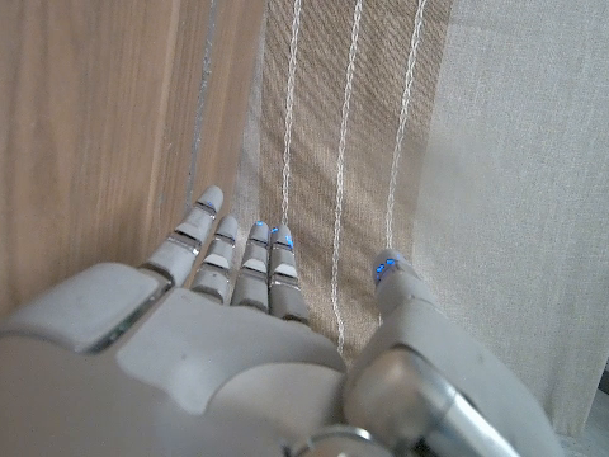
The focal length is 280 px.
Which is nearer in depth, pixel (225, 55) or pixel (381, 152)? Pixel (225, 55).
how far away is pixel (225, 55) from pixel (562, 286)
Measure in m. 0.750 meters.
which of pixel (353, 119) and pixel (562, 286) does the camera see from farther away Pixel (562, 286).
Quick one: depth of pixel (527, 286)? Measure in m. 0.632 meters.
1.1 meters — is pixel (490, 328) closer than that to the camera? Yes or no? Yes.
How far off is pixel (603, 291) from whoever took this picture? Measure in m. 0.636 meters.
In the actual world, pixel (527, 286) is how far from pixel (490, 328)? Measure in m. 0.107 meters.
